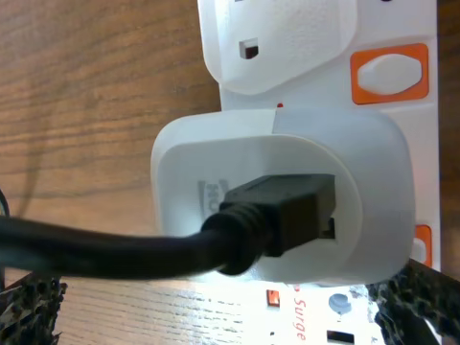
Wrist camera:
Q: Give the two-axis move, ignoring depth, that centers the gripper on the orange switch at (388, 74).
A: right by 5.4 cm / up by 5.9 cm
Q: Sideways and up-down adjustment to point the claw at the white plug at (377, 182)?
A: right by 3.7 cm / up by 4.2 cm
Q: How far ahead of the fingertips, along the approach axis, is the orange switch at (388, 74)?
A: 2.2 cm
